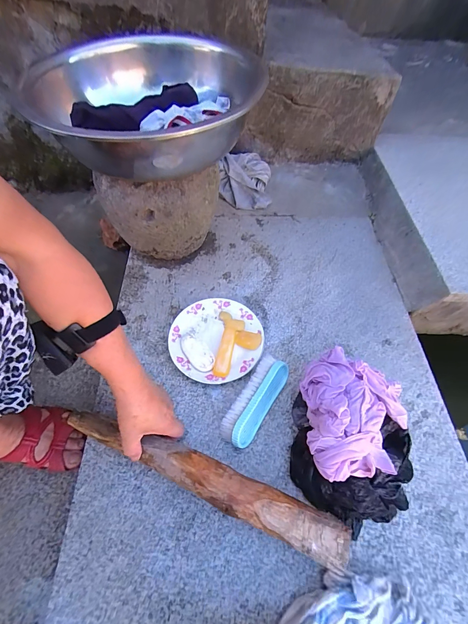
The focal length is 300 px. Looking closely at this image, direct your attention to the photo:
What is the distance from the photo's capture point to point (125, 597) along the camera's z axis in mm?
377

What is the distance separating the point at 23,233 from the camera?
285mm

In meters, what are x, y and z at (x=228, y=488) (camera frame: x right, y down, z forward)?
(-0.008, 0.232, 0.392)

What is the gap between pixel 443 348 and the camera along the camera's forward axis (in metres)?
1.028

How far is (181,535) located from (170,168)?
54.2cm

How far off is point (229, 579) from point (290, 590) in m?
0.079

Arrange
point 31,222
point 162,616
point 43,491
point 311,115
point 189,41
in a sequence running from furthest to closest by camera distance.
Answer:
point 311,115 > point 189,41 > point 43,491 > point 162,616 > point 31,222

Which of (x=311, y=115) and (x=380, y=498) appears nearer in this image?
(x=380, y=498)

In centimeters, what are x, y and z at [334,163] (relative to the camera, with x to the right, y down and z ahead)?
(30.0, -44.3, 89.2)

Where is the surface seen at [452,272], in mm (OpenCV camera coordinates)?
(435, -78, 593)

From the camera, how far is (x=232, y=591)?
0.380m

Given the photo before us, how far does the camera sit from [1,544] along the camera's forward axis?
1.514 feet

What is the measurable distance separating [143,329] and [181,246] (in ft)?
0.622

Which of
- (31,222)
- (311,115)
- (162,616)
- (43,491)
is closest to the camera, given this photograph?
(31,222)

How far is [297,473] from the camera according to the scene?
1.419ft

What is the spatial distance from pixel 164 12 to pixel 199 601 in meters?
0.984

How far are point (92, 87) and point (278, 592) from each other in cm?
80.8

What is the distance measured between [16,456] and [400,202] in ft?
3.119

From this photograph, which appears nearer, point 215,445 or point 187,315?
point 215,445

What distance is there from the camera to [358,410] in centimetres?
37.8

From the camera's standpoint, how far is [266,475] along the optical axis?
17.78 inches

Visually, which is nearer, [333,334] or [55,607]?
[55,607]

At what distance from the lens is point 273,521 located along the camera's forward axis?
0.376 m
